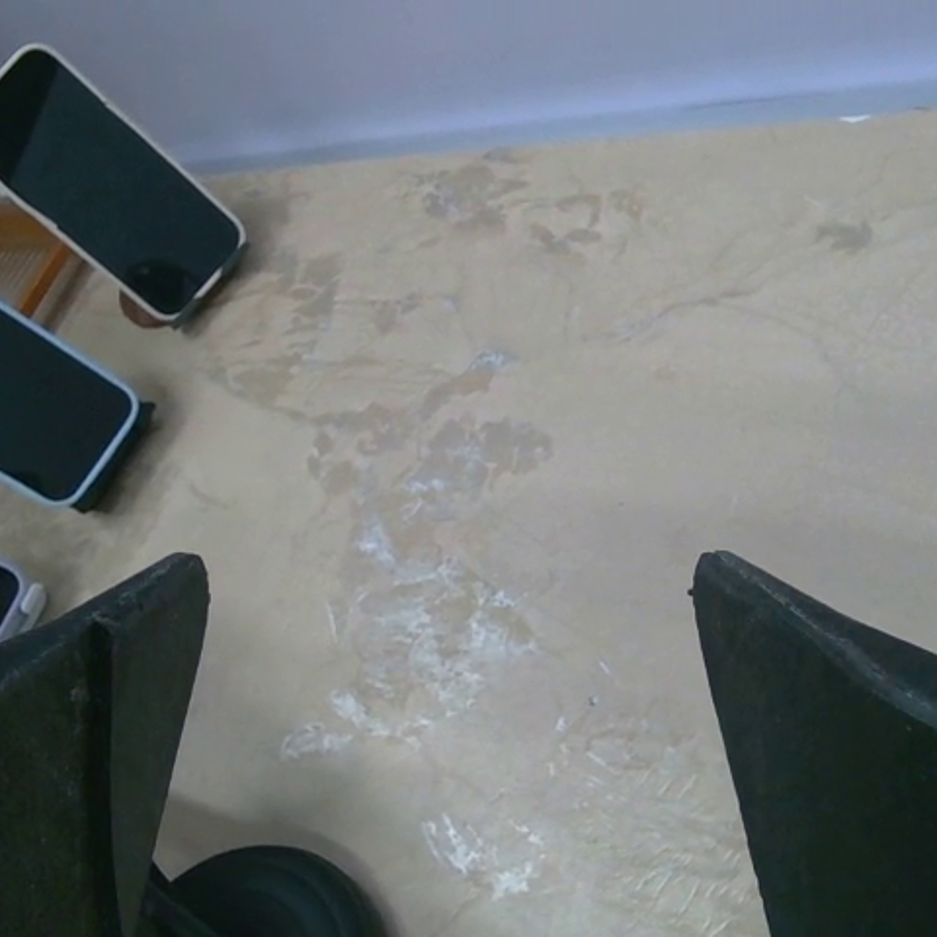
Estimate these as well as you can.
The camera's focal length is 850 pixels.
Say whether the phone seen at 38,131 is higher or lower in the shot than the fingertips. higher
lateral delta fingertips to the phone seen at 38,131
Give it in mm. left by 224
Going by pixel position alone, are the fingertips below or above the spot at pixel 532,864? above
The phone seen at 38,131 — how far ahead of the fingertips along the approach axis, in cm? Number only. 34.7
